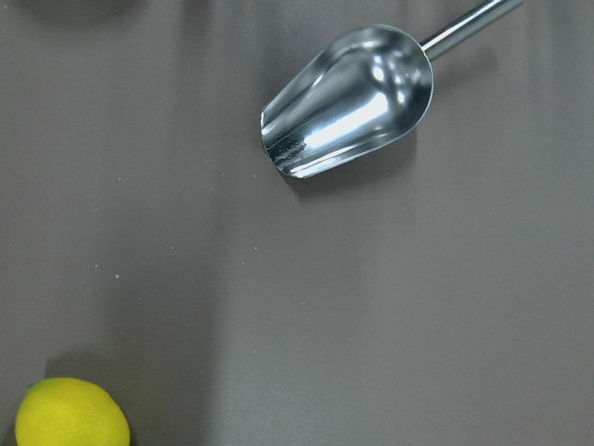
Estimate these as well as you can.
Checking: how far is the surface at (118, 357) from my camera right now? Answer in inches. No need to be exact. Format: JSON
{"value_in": 14}
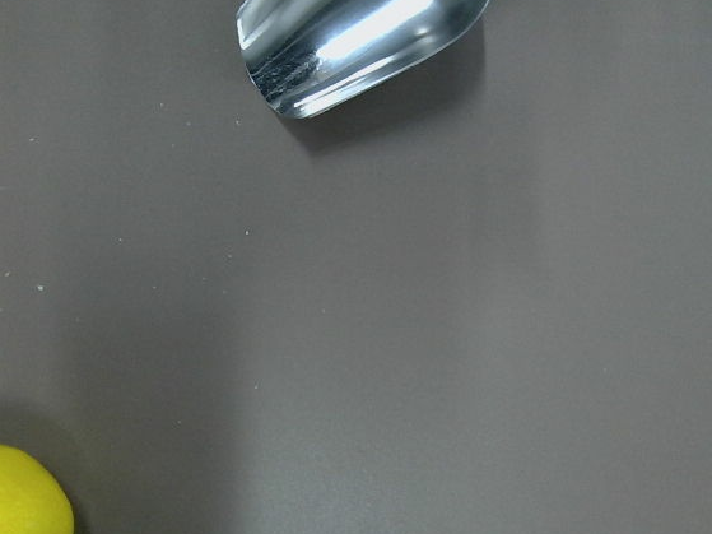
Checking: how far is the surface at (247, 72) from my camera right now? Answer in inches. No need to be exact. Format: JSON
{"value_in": 13}
